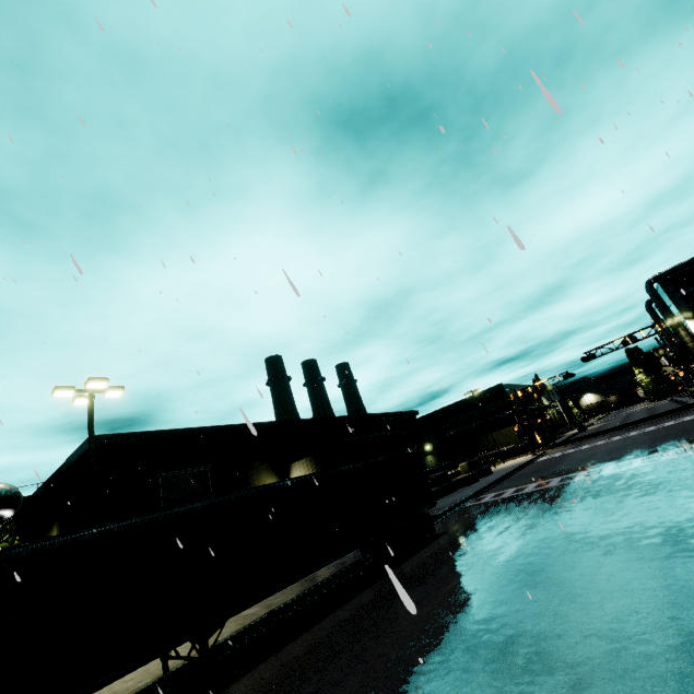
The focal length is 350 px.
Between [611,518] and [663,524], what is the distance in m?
1.92

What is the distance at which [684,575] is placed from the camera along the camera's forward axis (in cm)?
637

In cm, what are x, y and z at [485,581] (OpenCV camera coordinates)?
(360, 611, 907)

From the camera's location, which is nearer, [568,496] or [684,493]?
[684,493]

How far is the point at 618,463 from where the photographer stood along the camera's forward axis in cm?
1983

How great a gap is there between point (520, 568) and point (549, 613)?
2847 mm

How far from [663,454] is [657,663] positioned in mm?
18713

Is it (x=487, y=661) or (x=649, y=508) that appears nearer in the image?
(x=487, y=661)

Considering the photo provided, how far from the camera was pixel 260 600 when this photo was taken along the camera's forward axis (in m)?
9.21

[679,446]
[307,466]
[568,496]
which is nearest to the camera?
[568,496]

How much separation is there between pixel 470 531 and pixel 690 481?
7.91m

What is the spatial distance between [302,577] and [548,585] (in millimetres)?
6528

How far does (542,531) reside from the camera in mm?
11780

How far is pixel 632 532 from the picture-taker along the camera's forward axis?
360 inches

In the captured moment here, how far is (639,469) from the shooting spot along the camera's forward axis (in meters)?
16.5

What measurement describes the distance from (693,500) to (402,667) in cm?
983

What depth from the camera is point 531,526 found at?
12881 millimetres

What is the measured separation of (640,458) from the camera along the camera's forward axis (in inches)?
756

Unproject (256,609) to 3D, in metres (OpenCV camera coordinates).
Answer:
(-3.32, 9.58, 12.73)

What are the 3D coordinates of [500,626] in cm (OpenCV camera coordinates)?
(292, 535, 667)

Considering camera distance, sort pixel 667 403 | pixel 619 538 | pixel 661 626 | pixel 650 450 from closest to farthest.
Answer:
pixel 661 626 < pixel 619 538 < pixel 650 450 < pixel 667 403

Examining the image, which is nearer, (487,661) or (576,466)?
(487,661)

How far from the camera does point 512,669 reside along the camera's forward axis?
17.5 feet
